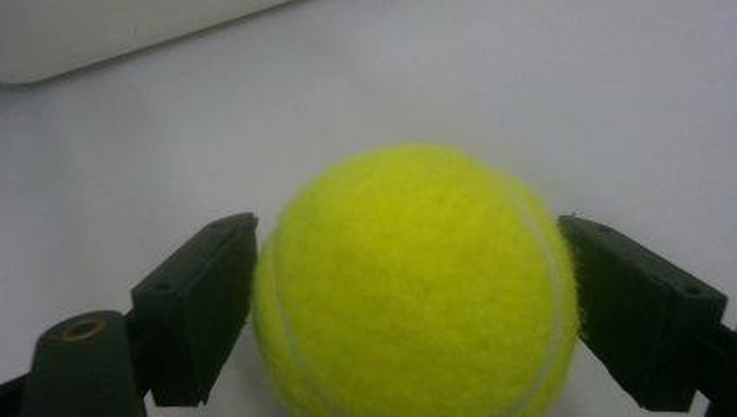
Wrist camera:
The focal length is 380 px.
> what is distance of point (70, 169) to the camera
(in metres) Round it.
0.15 m.
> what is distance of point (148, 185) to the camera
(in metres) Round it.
0.14 m.
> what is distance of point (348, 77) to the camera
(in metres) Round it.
0.18 m.
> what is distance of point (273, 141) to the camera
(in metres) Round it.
0.16 m.
